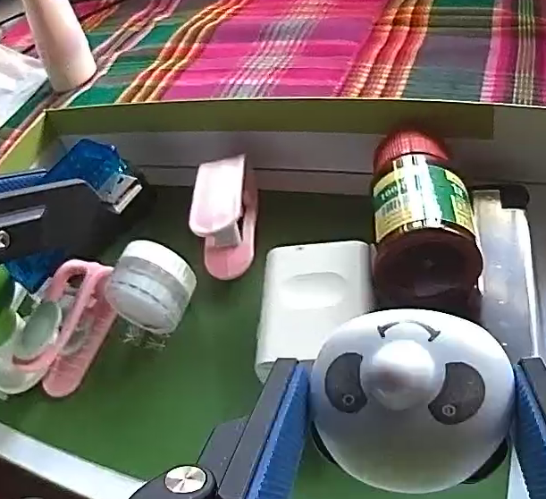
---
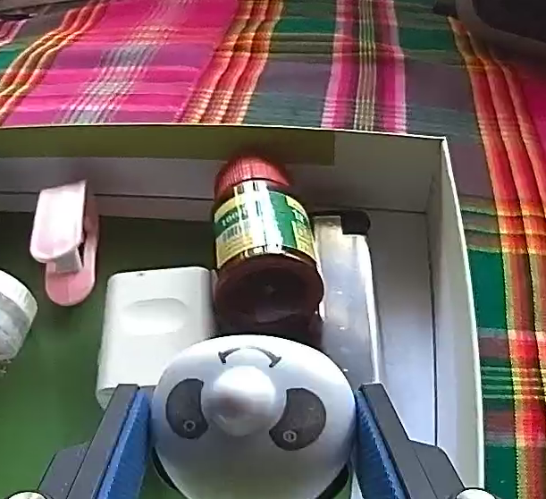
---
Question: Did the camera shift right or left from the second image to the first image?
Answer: left

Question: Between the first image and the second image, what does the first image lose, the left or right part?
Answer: right

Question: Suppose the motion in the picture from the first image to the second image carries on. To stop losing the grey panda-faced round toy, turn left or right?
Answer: left

